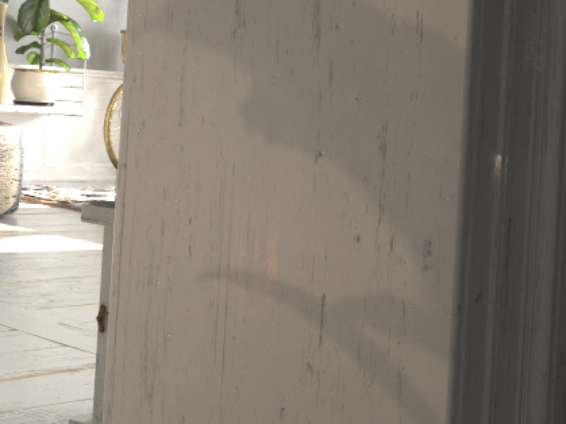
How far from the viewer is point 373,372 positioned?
1.06 metres

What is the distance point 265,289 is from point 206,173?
0.43 feet

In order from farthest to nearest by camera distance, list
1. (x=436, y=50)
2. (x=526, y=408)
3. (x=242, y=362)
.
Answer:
(x=242, y=362), (x=526, y=408), (x=436, y=50)

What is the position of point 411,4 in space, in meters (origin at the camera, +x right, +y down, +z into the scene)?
(0.11, -0.18, 1.02)

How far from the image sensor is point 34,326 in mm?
2403

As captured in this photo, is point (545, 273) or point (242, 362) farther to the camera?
point (242, 362)

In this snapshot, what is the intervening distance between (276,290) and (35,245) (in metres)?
2.60

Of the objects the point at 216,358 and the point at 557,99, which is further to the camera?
the point at 216,358

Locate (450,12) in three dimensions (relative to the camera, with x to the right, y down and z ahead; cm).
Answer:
(14, -16, 100)

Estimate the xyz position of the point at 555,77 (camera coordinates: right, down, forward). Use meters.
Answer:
(0.23, -0.12, 1.05)

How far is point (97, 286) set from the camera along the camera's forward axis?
295 centimetres

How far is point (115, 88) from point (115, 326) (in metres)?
5.33

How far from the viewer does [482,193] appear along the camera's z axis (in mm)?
1016

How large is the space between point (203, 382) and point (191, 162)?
0.21 m

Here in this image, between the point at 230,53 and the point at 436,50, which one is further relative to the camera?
the point at 230,53

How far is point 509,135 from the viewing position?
103cm

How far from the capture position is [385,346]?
1050 mm

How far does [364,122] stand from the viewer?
1057mm

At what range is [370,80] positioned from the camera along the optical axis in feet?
3.45

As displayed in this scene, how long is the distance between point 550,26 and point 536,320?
0.25 m

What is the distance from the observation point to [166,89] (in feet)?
3.99

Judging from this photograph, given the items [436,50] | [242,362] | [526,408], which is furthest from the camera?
[242,362]

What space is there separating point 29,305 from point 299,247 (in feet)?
5.33
